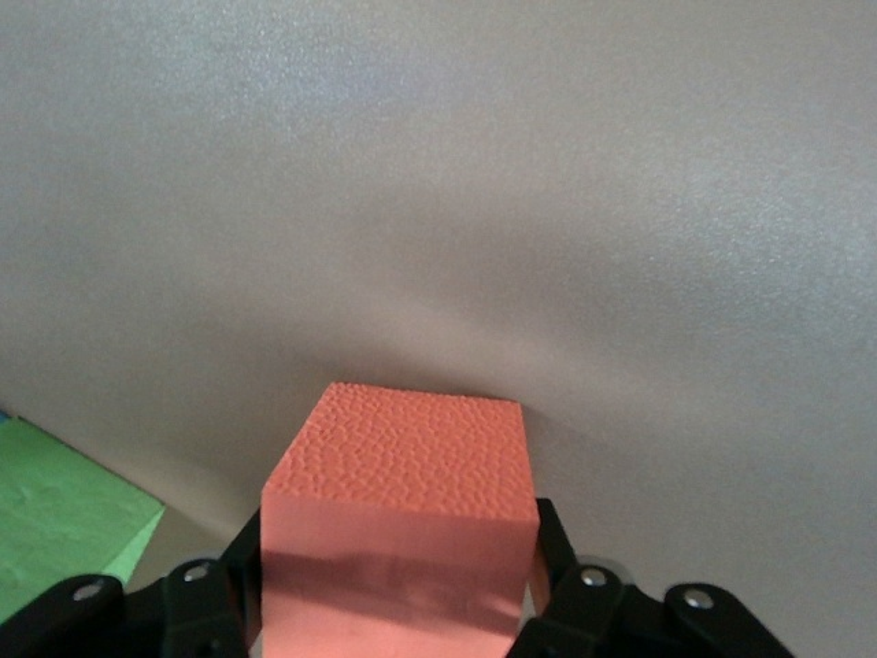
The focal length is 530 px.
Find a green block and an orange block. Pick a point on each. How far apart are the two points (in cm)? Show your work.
Green block: at (74, 520), depth ~ 16.5 cm
Orange block: at (400, 520), depth ~ 11.6 cm
Difference across the image ~ 10.8 cm
Depth difference = 16.5 - 11.6 = 4.9 cm
Distance = sqrt(difference across the image**2 + depth difference**2) = sqrt(10.8**2 + 4.9**2) = 11.9 cm
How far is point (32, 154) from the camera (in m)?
0.15
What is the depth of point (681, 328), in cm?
15.6
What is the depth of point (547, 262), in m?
0.15
